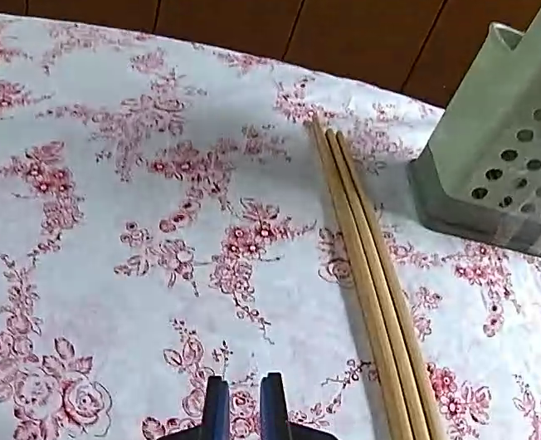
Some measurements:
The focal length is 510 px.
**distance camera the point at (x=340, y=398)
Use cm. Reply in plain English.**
The point at (x=340, y=398) sits 18 cm from the camera.

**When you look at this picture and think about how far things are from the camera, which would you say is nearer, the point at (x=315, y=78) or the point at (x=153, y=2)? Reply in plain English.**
Of the point at (x=315, y=78) and the point at (x=153, y=2), the shallower in depth is the point at (x=315, y=78).

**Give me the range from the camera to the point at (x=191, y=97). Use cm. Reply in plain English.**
The depth of the point at (x=191, y=97) is 28 cm.

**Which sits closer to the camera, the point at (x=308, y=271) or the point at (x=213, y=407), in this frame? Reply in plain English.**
Weighing the point at (x=308, y=271) against the point at (x=213, y=407) for camera distance, the nearer is the point at (x=213, y=407).

